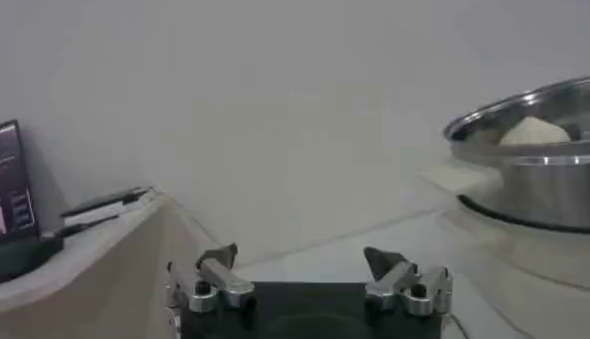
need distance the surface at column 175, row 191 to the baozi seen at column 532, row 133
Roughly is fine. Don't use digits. sixty-three centimetres
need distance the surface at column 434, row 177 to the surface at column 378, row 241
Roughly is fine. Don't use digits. thirty-four centimetres
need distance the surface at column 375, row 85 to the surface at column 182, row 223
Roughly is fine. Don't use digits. fifty centimetres
